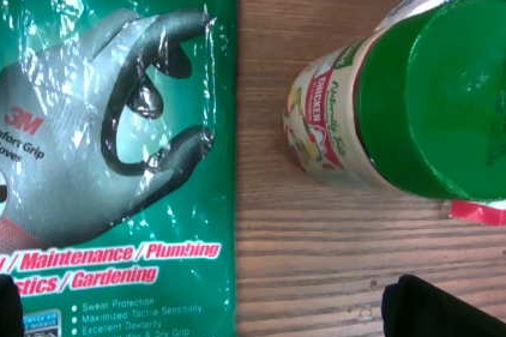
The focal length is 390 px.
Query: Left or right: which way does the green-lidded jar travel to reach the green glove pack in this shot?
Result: left
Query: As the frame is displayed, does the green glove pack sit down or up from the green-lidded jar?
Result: up
